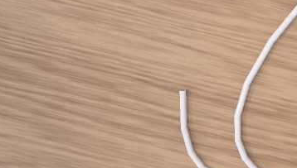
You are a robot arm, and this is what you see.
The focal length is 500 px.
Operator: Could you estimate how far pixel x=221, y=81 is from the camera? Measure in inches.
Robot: It's 13.8in away.
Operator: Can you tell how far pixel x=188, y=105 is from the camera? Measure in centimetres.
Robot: Pixel x=188, y=105 sits about 35.7cm away.
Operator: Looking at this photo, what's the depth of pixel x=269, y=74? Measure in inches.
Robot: Roughly 13.6in.
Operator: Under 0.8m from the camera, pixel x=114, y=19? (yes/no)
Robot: yes
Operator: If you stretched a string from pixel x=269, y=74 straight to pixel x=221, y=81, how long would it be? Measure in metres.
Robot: Somewhere around 0.035m.
